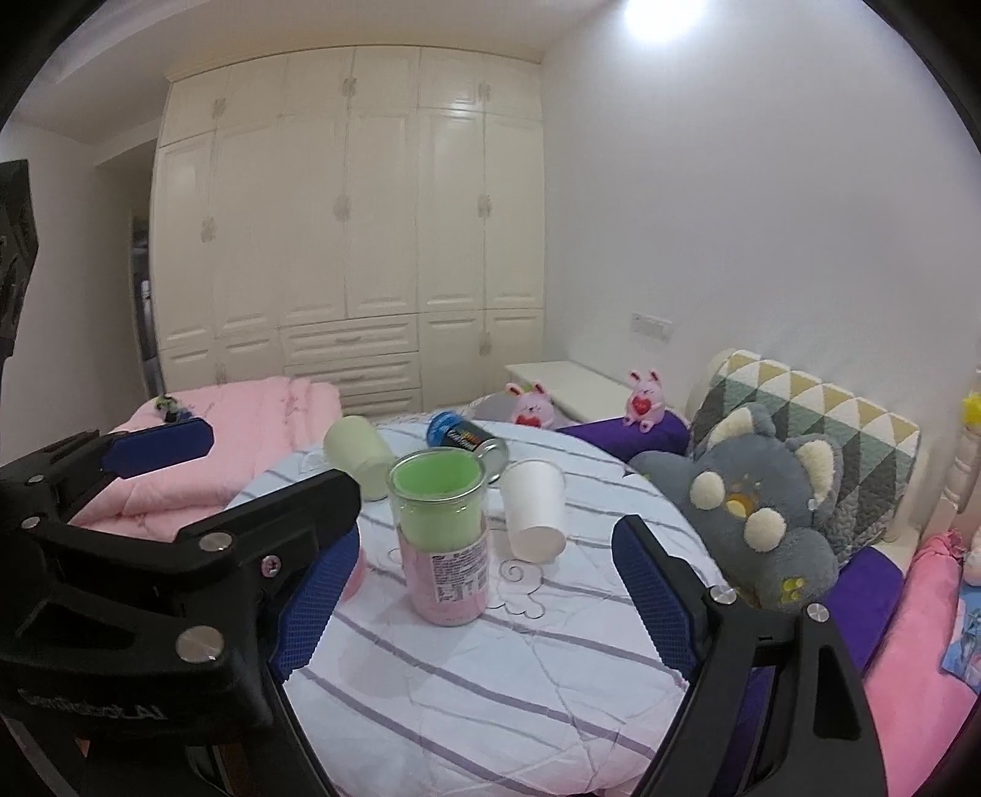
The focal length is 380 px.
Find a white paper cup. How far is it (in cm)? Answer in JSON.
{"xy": [533, 485], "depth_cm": 36.3}
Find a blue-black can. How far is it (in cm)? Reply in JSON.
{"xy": [451, 430], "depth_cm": 49.5}
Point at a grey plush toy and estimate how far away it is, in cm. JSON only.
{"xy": [758, 496], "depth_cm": 63.8}
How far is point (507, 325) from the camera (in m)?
2.238
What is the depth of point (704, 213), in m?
1.024
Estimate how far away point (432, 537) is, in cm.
23.3
